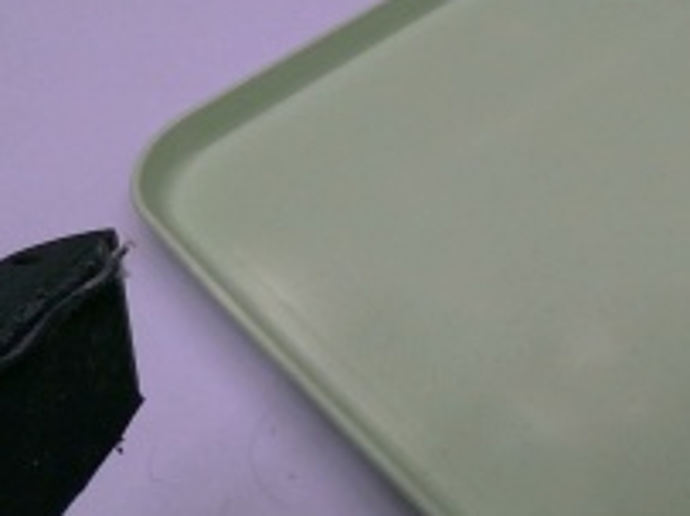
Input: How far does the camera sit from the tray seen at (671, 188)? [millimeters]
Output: around 213 mm
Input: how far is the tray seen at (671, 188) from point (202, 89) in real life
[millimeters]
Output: around 175 mm
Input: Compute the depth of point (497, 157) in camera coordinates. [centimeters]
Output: around 23.4 cm
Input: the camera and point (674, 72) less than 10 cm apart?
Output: nope
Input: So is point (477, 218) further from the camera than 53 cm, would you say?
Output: nope
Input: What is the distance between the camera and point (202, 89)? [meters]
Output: around 0.288 m
